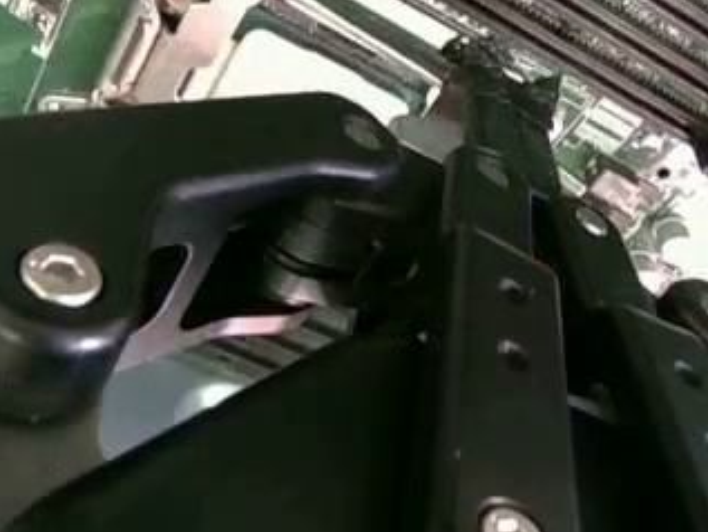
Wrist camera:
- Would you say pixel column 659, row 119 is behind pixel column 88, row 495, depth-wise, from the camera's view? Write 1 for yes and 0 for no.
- 1
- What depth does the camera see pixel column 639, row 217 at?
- about 8.2 inches
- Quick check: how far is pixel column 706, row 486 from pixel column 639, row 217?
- about 5.6 inches
